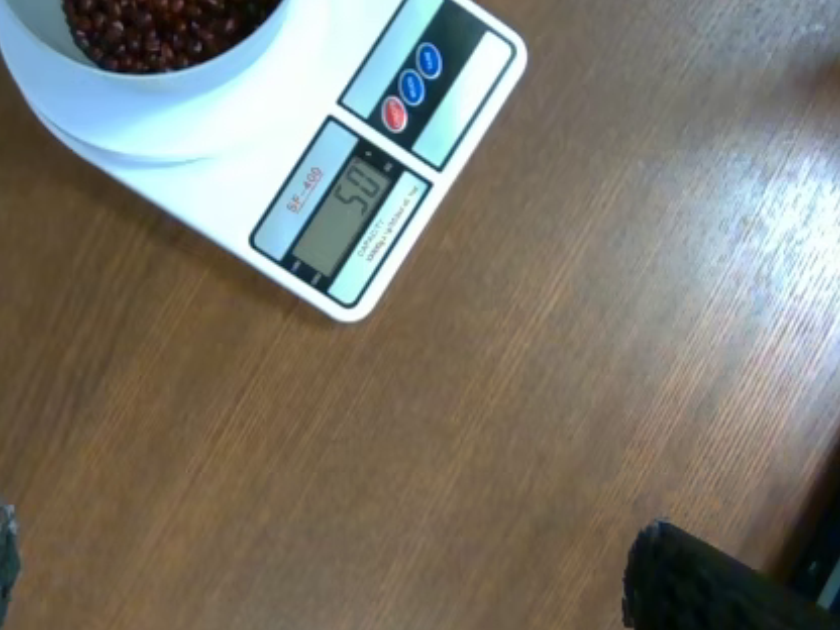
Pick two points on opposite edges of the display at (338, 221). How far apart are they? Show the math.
Actual size ≈ 5.2 cm
Edges: (309, 266), (374, 169)
Apparent size = √((374 - 309)² + (266 - 169)²) = 117 px
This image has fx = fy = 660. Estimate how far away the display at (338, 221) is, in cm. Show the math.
Depth = focal length × actual size / apparent size = 660 × 5.2 / 117 = 29.3 cm
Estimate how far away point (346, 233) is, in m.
0.291
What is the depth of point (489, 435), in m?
0.302
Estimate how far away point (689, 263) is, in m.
0.304
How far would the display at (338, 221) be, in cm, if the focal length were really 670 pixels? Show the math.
Depth = focal length × actual size / apparent size = 670 × 5.2 / 117 = 29.8 cm
